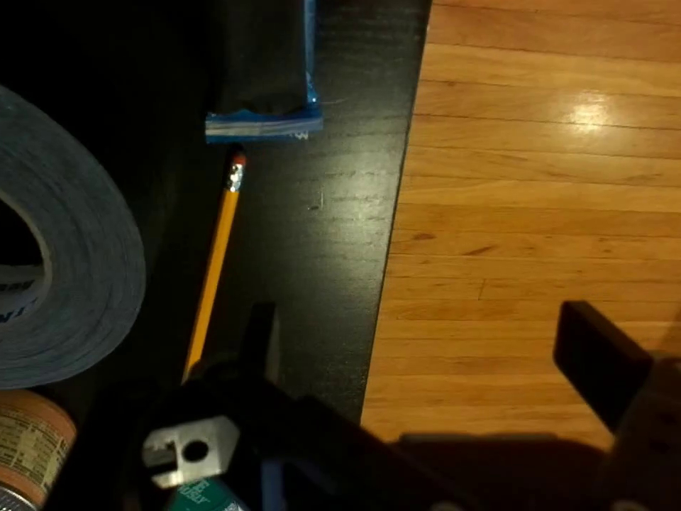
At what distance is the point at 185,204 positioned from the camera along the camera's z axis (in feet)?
0.828

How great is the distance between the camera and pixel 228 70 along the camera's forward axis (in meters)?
0.209

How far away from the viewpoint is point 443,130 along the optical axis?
103.3cm

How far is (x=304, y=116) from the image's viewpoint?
21.8 centimetres

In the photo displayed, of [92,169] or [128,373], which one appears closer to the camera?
[92,169]

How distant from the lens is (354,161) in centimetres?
25.0

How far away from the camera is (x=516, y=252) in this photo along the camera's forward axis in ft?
3.989

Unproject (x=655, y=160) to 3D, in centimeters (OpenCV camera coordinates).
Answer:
(66.3, -20.0, 112.5)

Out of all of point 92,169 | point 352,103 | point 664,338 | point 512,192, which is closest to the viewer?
point 92,169

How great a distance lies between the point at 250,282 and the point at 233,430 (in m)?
0.176

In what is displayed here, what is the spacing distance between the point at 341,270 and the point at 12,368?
0.165 metres

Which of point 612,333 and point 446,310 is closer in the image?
point 612,333

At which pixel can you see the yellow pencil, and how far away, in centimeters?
(214,267), 27.2 centimeters

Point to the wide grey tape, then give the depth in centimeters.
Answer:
[91, 248], 20.6 centimeters

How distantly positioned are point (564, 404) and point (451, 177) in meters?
0.851

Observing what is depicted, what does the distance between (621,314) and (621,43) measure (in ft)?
2.248

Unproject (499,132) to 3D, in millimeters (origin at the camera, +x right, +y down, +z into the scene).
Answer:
(317, -246, 1052)

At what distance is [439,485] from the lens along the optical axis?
0.247ft

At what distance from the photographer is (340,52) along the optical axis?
0.222m
